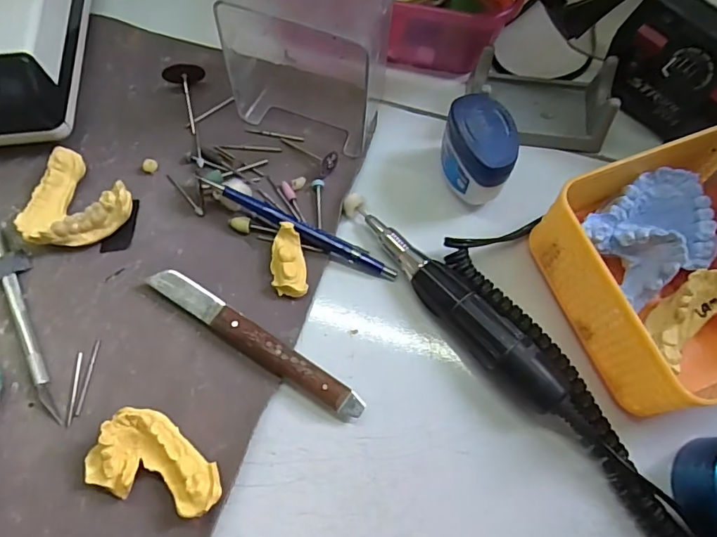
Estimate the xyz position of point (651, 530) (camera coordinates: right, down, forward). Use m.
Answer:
(0.153, 0.137, 0.256)

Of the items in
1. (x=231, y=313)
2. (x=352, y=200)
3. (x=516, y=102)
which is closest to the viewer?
(x=231, y=313)

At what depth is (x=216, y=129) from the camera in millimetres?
355

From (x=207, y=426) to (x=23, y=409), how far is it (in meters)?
0.108

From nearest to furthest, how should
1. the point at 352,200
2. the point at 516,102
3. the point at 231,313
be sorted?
the point at 231,313, the point at 352,200, the point at 516,102

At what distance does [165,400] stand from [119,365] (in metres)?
0.036

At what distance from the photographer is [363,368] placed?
29.5cm

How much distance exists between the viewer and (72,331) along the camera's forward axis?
0.983ft

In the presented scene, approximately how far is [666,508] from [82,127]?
43.5 cm

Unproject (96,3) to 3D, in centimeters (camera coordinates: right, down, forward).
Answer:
(-20.8, -21.0, 38.9)

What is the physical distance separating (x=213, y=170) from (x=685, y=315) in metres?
0.303

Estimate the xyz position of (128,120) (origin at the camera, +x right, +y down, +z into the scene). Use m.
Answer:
(-0.169, -0.109, 0.360)

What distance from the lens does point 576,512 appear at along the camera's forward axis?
0.260m

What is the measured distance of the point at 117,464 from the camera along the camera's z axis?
262 millimetres

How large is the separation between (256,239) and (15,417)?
172 mm

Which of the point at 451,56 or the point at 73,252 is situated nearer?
the point at 73,252

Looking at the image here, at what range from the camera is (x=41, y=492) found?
0.268m

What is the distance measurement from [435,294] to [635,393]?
0.382 feet

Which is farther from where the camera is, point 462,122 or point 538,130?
point 538,130

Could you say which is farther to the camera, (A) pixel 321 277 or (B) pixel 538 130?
(B) pixel 538 130

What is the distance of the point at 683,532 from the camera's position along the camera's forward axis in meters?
0.248

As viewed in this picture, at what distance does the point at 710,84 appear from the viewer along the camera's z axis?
11.80 inches

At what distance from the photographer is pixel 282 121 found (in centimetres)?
35.8
